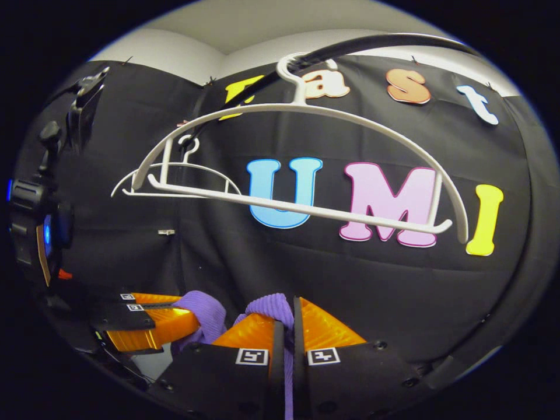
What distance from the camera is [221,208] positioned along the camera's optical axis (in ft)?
2.643

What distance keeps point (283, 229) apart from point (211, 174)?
460mm

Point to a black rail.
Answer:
(378, 41)

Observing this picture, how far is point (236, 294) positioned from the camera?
0.806 metres

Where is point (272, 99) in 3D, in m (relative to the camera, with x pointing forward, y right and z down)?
(0.733, -0.039, -0.589)

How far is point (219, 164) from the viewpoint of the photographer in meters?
0.853

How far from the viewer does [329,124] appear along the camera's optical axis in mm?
628

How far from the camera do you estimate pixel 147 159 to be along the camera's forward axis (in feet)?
0.565

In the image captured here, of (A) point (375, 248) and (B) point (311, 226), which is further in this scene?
(B) point (311, 226)

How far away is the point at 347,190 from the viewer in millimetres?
588

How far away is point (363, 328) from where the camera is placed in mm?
512

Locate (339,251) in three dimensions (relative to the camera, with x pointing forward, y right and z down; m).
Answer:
(0.582, 0.196, 0.155)

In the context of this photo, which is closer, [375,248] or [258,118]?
[375,248]

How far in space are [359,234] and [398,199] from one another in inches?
7.21

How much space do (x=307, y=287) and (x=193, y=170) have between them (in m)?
0.827

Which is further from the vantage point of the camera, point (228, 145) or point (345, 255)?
point (228, 145)

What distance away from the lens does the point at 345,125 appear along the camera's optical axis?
1.972 feet

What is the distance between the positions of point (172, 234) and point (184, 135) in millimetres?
583
